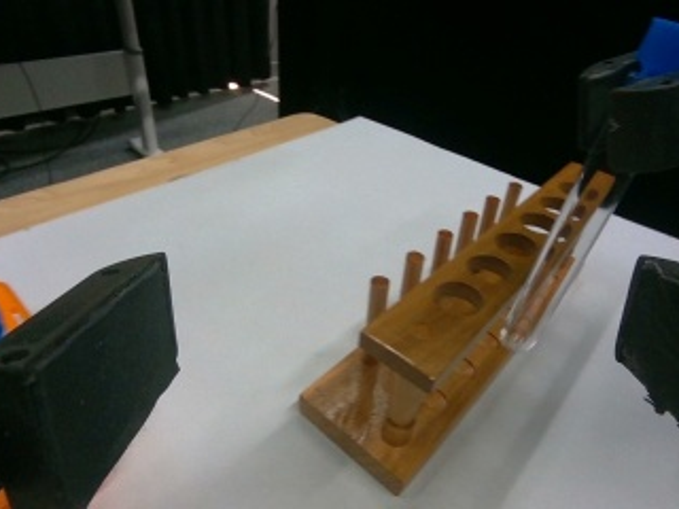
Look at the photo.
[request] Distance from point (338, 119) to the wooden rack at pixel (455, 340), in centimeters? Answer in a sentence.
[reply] In the real scene, the wooden rack at pixel (455, 340) and point (338, 119) are separated by 147.0 centimeters, point to point.
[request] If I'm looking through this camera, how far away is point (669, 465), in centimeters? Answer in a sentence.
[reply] The range from the camera to point (669, 465) is 23.5 centimeters.
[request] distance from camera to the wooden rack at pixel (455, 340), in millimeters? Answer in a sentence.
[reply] The wooden rack at pixel (455, 340) appears at a camera distance of 180 millimeters.
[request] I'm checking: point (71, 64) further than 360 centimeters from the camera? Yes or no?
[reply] no
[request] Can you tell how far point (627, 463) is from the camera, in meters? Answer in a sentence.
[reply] The distance from the camera to point (627, 463) is 0.235 meters.
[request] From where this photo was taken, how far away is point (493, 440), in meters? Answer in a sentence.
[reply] The distance from the camera to point (493, 440) is 0.241 meters.
